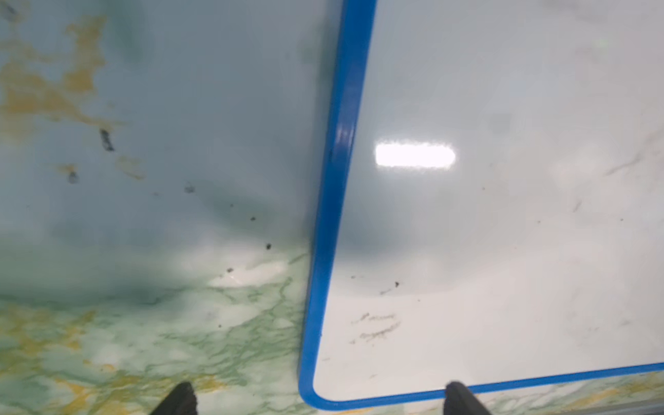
(1) dist pixel (167, 372) to pixel (39, 246)? Use centimetres. Tell me briefly.
Solution: As the crow flies, pixel (167, 372) to pixel (39, 246) is 6.1 cm.
(2) How far off is pixel (363, 352) from whoever took this picture? Use centimetres. Use a full sentence.
Solution: The distance between the camera and pixel (363, 352) comes out to 13.7 cm.
(3) At what distance from the camera does pixel (127, 318) appear? Use centimetres. Tell me briefly.
Solution: Along the camera's viewing axis, pixel (127, 318) is 10.2 cm out.
(4) is the camera less than 5.2 cm away from pixel (167, 372)
(Y/N)
Solution: N
(5) How far away does pixel (486, 387) sit from the point where this was shot? Use centimetres. Use a full sentence.
Solution: In this image, the depth of pixel (486, 387) is roughly 17.4 cm.
